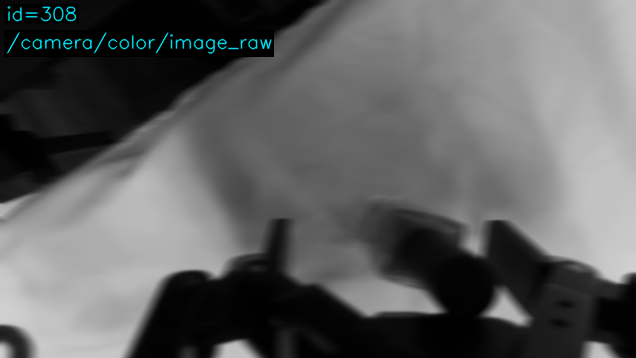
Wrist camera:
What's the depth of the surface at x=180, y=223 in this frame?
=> Maybe 17.9 cm.
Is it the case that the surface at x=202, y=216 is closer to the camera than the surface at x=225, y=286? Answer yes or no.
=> No.
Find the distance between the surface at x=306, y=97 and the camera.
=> 16.3 cm, roughly.
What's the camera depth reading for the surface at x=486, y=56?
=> Depth: 15.7 cm.
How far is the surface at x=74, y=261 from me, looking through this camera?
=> 18.4 cm from the camera.
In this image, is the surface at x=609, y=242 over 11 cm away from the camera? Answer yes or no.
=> Yes.
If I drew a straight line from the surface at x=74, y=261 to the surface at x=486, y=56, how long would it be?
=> Best guess: 21.8 cm.
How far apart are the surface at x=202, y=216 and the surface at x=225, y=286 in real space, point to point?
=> 7.2 cm
